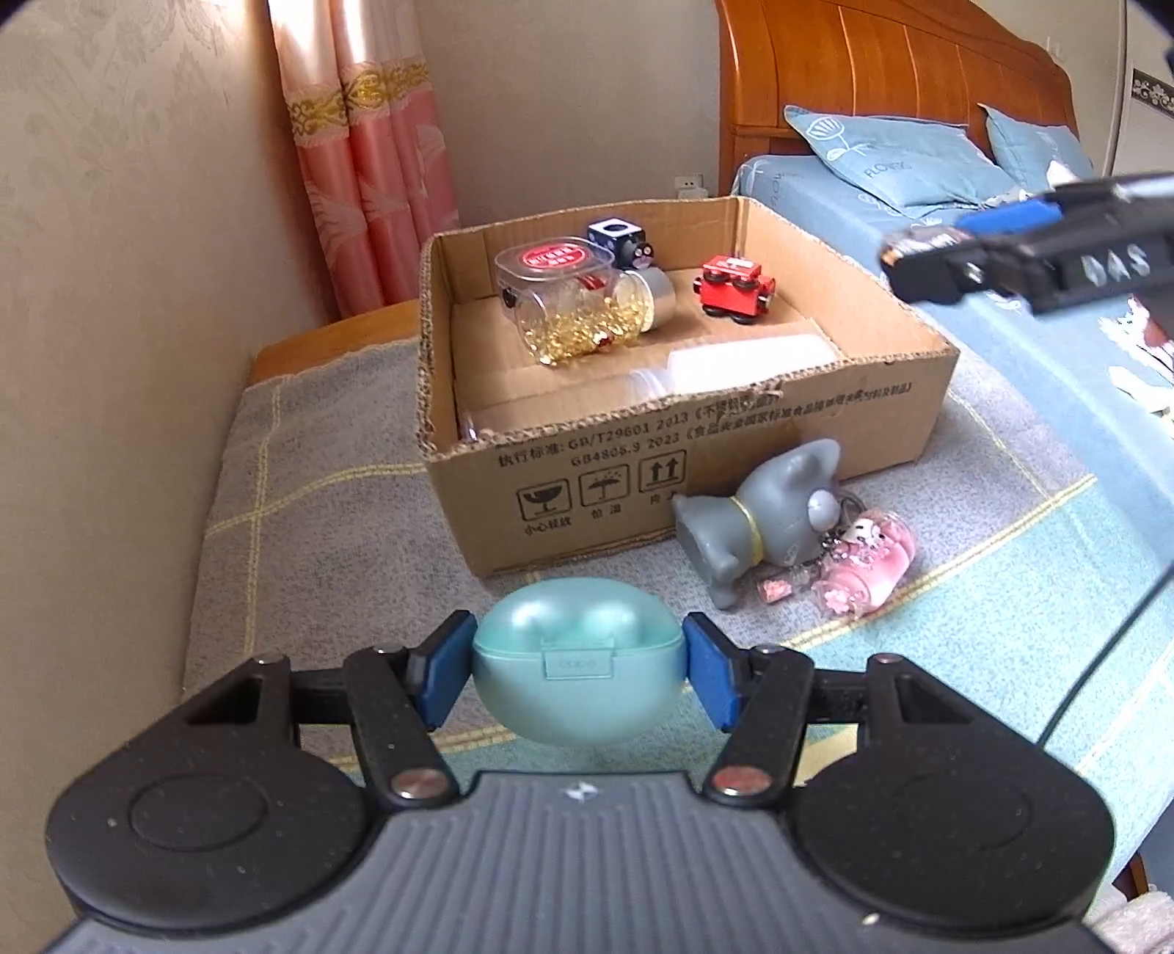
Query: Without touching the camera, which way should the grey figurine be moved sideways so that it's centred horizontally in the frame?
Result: left
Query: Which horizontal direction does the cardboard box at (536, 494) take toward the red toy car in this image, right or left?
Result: right
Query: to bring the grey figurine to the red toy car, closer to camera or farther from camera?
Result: farther
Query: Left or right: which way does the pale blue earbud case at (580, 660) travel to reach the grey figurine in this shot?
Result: right
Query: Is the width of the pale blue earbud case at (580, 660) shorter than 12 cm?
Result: yes
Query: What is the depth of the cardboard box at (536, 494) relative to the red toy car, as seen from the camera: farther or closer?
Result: closer
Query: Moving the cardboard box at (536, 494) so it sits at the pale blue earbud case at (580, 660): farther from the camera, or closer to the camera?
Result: closer
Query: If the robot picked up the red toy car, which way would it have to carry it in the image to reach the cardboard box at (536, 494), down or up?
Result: down
